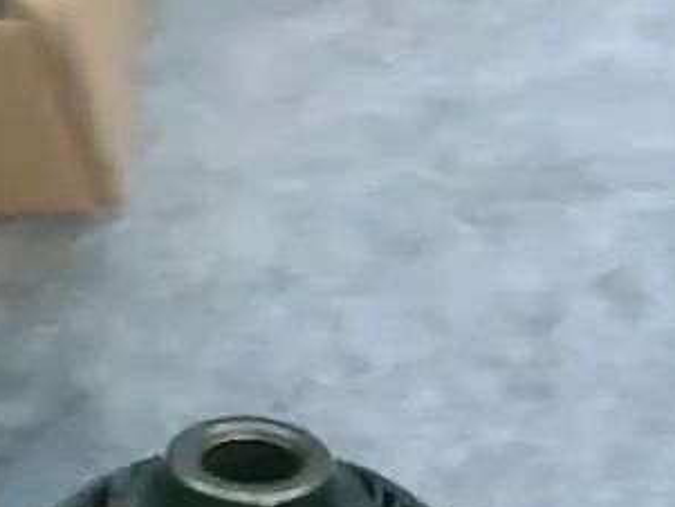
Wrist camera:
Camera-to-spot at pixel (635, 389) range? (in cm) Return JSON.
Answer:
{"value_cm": 19.3}
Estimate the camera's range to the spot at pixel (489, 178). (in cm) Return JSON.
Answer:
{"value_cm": 20.9}
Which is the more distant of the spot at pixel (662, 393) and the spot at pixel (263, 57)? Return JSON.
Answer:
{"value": "spot at pixel (263, 57)"}
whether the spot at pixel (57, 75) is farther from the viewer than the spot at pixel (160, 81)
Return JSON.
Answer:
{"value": false}
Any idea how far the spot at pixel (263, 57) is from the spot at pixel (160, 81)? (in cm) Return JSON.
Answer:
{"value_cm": 2.3}
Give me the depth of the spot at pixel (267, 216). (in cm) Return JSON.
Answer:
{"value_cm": 20.8}
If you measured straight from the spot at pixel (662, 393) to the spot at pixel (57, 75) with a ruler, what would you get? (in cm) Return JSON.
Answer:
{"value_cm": 12.3}
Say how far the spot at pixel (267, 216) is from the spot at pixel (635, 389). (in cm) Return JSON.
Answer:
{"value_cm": 8.1}
